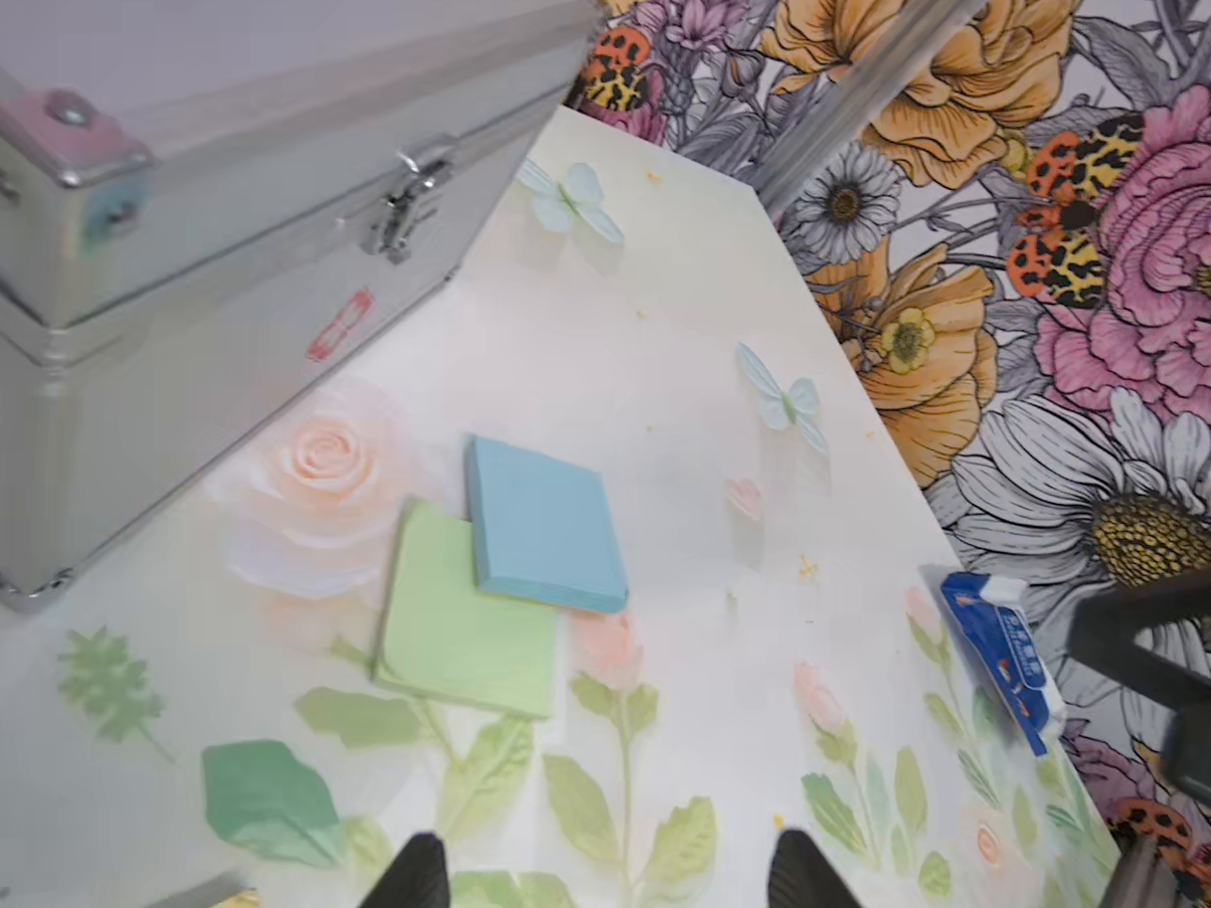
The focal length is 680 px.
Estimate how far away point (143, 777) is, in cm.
20.3
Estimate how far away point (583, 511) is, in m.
0.350
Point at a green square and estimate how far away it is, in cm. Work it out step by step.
Location: (466, 641)
Edges: (389, 592), (559, 624)
Apparent size = sqrt((559 - 389)**2 + (624 - 592)**2) = 173 px
True size ~ 7.9 cm
Depth = focal length * true size / apparent size = 680 * 7.9 / 173 = 31.1 cm
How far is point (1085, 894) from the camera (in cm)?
50.6
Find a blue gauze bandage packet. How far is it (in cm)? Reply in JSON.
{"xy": [982, 598], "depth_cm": 57.6}
